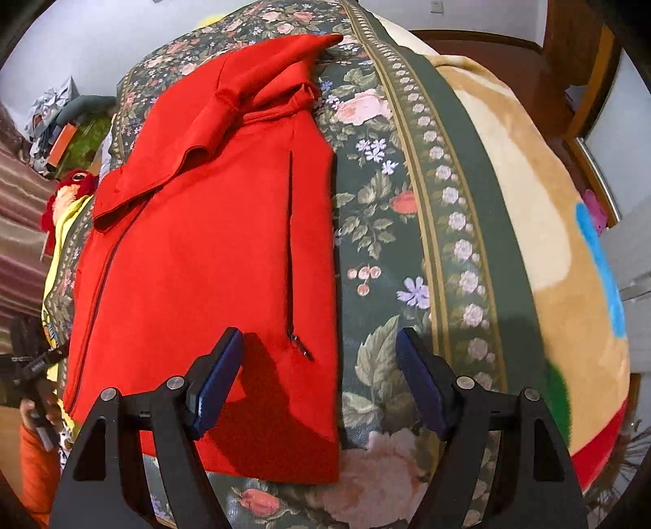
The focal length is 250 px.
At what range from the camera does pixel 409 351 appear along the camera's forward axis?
96 millimetres

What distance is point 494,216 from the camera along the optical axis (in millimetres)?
124

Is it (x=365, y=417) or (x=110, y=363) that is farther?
(x=110, y=363)

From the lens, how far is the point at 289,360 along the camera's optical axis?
4.74 inches

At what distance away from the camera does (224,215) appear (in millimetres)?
166

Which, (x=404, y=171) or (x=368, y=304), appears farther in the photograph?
(x=404, y=171)

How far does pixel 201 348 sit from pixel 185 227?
0.096 m

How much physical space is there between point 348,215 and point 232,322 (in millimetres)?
96

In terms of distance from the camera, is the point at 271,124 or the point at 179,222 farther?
the point at 271,124

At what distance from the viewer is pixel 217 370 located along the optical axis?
3.32 inches

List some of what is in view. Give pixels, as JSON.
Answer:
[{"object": "tan plush blanket", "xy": [529, 204]}]

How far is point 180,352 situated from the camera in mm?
128

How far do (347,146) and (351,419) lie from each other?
0.189m

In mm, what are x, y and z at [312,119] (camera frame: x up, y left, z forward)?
(136, 4, 200)

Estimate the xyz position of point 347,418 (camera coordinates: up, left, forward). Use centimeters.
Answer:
(-7.5, -1.5, 11.0)

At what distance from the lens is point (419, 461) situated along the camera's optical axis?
8.8cm

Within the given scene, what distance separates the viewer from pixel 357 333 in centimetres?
12.7

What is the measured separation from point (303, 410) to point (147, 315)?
12.3 cm
